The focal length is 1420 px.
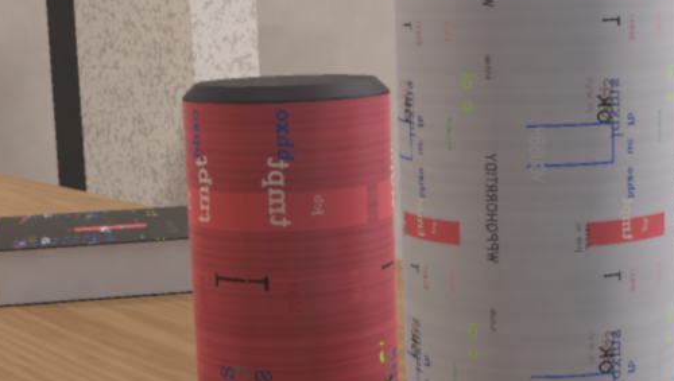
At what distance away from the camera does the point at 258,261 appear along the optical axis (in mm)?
430

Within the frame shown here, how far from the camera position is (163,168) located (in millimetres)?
1871

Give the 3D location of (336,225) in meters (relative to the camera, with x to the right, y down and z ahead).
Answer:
(0.000, 0.011, 0.430)

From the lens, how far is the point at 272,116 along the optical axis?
423 mm

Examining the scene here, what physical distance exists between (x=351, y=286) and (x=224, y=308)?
0.040 meters

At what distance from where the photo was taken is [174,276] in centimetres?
72.9

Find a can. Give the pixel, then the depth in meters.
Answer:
(293, 271), 0.429 meters

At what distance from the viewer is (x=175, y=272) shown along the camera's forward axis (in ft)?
2.392

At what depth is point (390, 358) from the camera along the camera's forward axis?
452 mm

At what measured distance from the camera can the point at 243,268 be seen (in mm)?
432

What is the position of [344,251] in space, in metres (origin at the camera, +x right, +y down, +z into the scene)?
(0.002, 0.018, 0.433)

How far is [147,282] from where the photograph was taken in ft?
2.385

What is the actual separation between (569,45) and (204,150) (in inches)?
5.26

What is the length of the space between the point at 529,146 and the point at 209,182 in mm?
121
